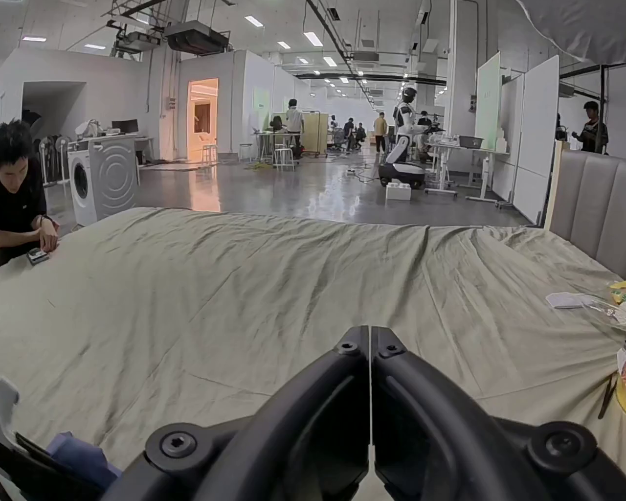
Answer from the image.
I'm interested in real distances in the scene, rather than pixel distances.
The straight-line distance between pixel 370,283 and pixel 176,31 is 7.43 metres.
The straight-line distance between pixel 507,92 and pixel 524,17 is 4.16 metres.
The straight-line distance between pixel 415,179 and pixel 293,128 is 3.68 metres.
The distance between the lens and pixel 415,179 is 3.74 metres.
Seen from the camera, of pixel 507,92 and pixel 320,86 the further one is pixel 320,86.
Relative to the camera, pixel 524,17 sits at a depth of 3.63 metres.
Of pixel 176,31 and pixel 370,283, the one nearer the lens is pixel 370,283.
